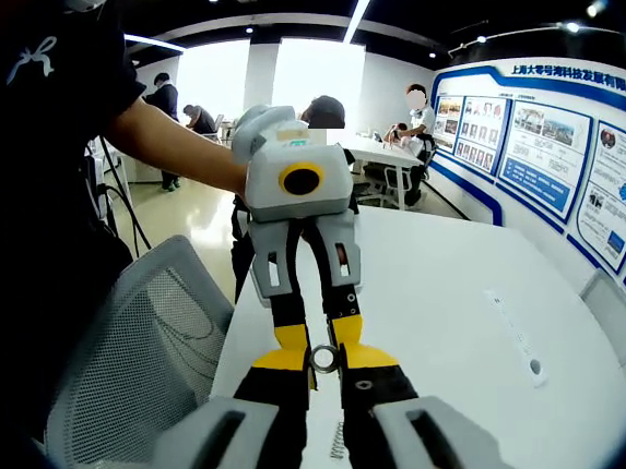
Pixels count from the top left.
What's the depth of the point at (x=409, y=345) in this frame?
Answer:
0.33 metres
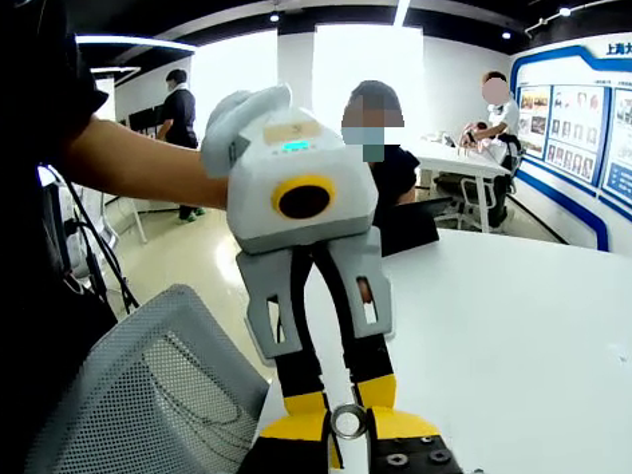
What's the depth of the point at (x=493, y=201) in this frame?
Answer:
2.10 metres
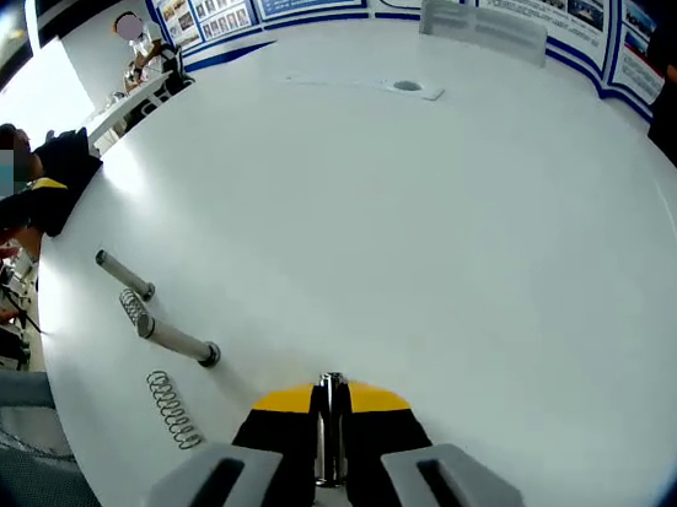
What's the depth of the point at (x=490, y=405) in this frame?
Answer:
0.10 metres
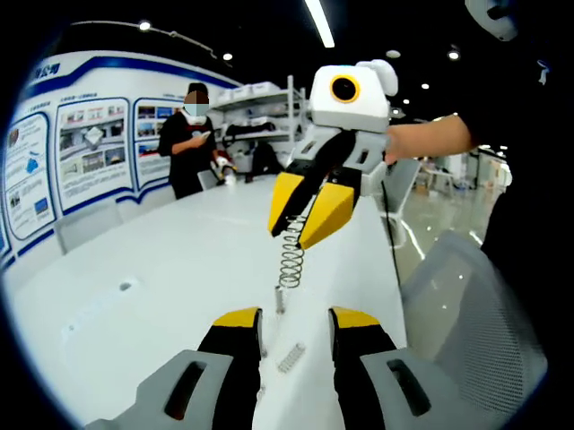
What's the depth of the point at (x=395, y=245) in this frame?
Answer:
1.03 metres
